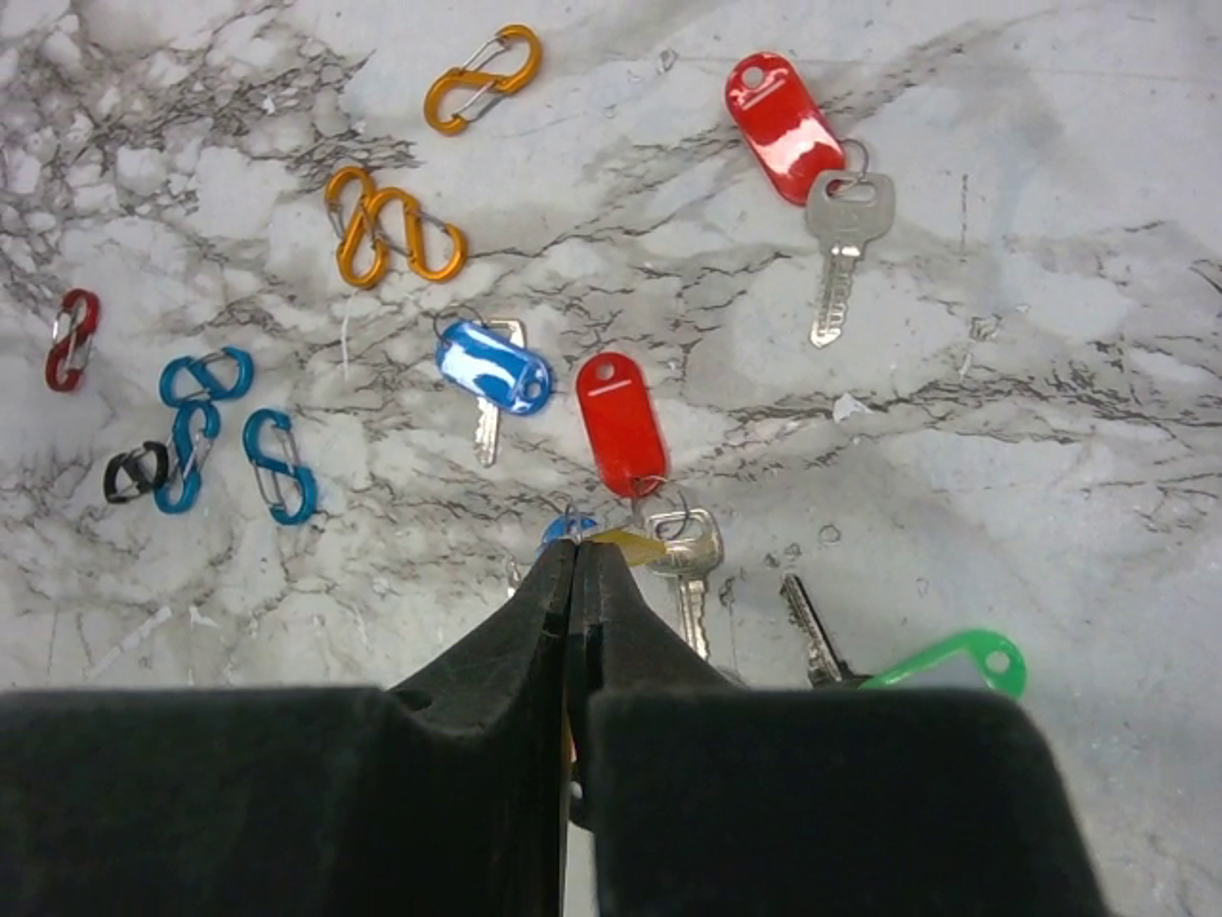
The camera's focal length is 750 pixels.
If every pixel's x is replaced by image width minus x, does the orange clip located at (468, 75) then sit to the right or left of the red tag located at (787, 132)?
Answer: right
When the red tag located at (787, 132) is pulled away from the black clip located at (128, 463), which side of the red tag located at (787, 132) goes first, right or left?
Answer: right
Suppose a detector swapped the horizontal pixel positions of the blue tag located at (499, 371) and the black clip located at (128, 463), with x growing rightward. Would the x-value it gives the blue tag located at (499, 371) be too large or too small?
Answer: too small
